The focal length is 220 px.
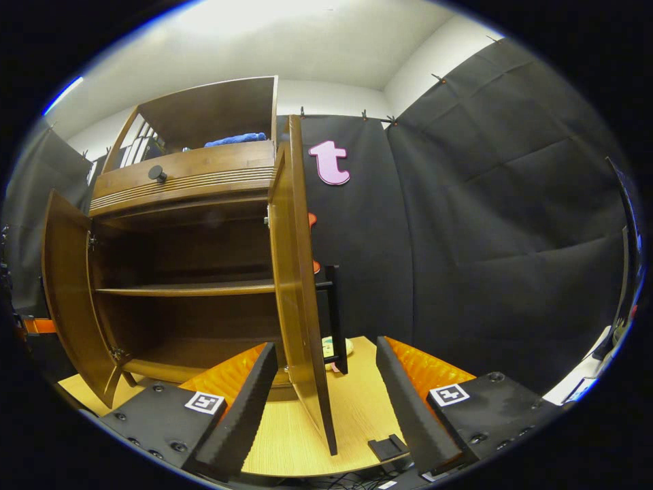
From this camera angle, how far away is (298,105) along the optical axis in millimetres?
1834

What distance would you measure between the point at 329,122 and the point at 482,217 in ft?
3.38

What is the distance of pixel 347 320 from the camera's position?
1031 mm

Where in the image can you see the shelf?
[188,289]

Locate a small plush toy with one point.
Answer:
(327,347)

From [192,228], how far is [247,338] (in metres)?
0.52

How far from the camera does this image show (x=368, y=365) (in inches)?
26.48

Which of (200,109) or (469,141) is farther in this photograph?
(469,141)

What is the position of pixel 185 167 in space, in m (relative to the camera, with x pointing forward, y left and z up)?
(0.421, 0.343, 0.218)

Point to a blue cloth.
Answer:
[235,139]

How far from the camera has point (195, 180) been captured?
42.1cm

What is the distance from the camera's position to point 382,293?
1.04 m

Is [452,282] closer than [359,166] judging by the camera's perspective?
Yes

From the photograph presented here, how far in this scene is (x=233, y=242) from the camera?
28.91 inches

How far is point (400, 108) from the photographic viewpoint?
6.083 feet

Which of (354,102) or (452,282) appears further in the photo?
(354,102)

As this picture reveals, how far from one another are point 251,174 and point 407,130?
107.6 centimetres

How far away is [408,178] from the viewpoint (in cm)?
108.5

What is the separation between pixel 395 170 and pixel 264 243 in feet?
2.82

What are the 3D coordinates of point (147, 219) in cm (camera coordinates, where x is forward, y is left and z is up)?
(46.2, 50.5, 8.7)
